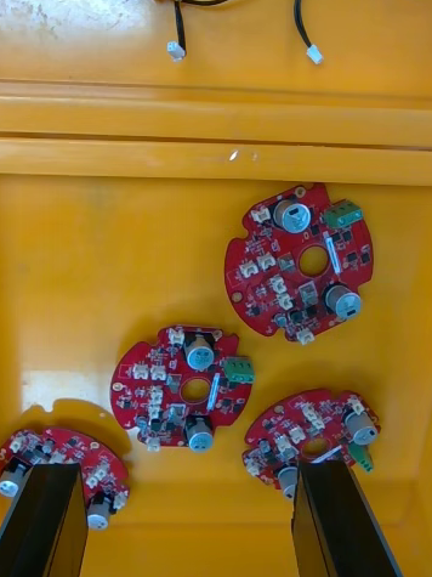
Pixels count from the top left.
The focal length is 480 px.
Operator: The point at (277,74): less than 200mm from camera?
Robot: Nope.
Operator: So how far is the point at (154,487) from the point at (351,390)? Use a full sentence.
Robot: The vector from the point at (154,487) to the point at (351,390) has a length of 155mm.
Operator: Estimate, in the real 3D scene, the distance from the point at (214,219) to the point at (277,74). Use a full sentence.
Robot: The segment joining the point at (214,219) and the point at (277,74) has a length of 85mm.
Operator: please estimate depth for the point at (394,480)
Use a full sentence.
Robot: The distance between the lens and the point at (394,480) is 364mm.
